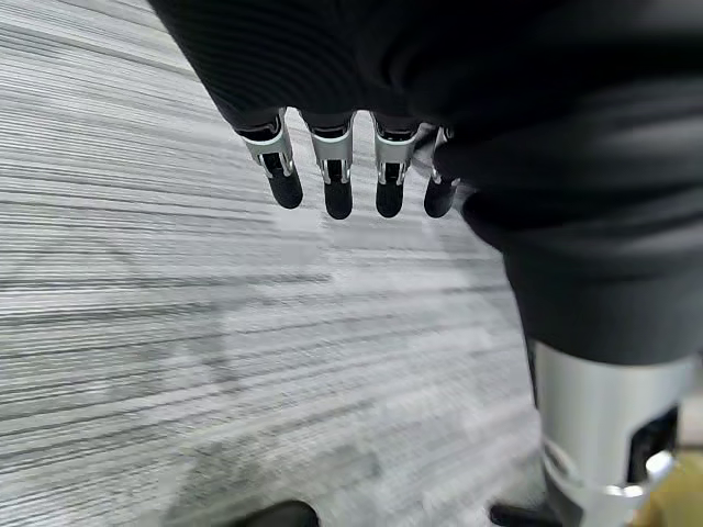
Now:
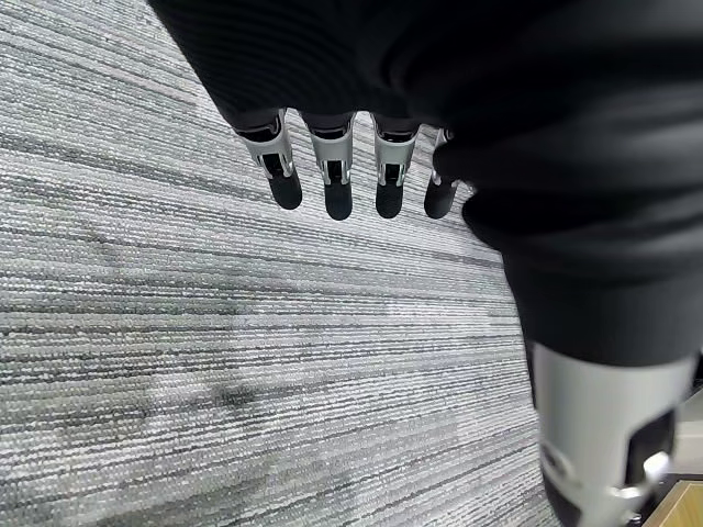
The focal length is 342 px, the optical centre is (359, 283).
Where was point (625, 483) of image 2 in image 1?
on the gripper
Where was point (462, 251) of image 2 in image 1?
[465, 283]
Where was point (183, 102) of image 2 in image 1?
[259, 220]
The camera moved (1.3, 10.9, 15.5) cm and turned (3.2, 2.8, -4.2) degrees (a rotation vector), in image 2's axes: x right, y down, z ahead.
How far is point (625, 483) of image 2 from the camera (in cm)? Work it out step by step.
In image 1: it moves with the camera, so can't triangulate
Depth by eye ≈ 7.0 cm
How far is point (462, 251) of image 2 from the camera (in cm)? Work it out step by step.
In image 1: (465, 283)
Lens distortion: small
With the camera's turn undone = (465, 283) rotated by (-3.2, -2.8, 4.2) degrees = (446, 309)
Shift in y = 309 − 251 = 58 px
Pixels from centre = 309 − 283 = 26 px
Depth = (focal length × move down − pixels from centre × move ahead) / shift = (342 × 10.9 − 26 × 15.5) / 58 = (3727.8 − 403) / 58 = 3324.8 / 58 = 57.3 cm
